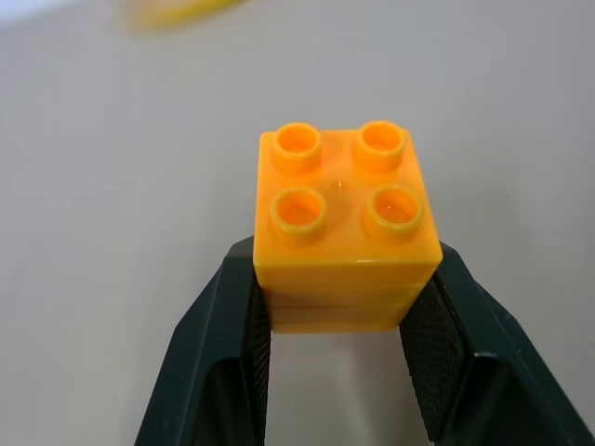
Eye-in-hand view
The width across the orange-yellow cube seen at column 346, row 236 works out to 0.03 m.
